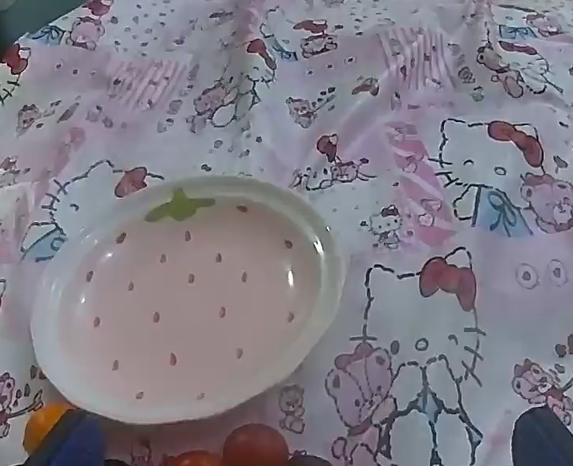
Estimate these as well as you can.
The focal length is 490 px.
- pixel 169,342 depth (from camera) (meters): 0.29
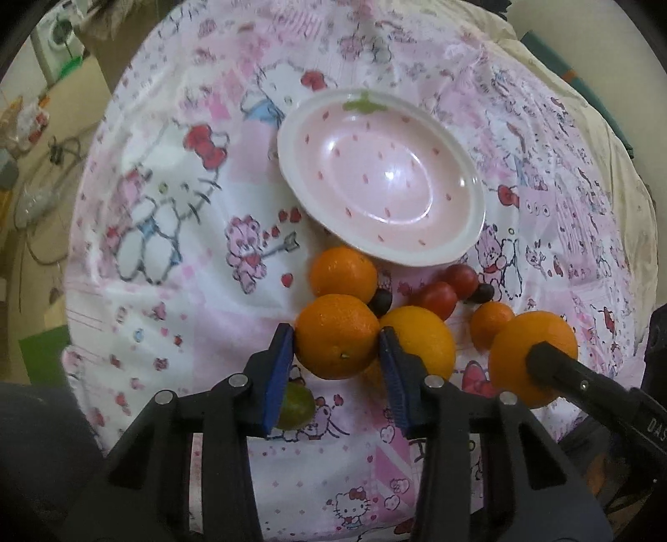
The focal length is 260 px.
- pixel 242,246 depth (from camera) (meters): 0.16
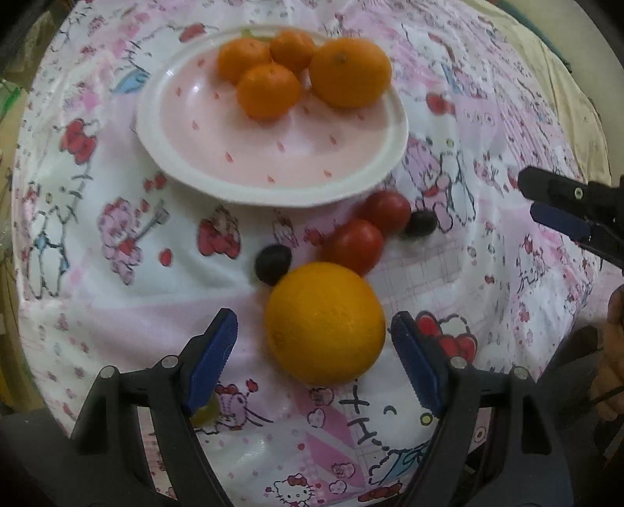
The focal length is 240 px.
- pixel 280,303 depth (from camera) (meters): 0.10
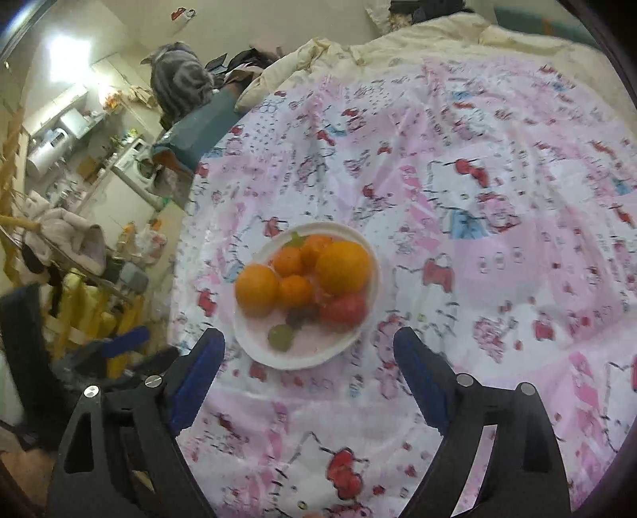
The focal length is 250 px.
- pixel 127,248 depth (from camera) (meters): 1.66
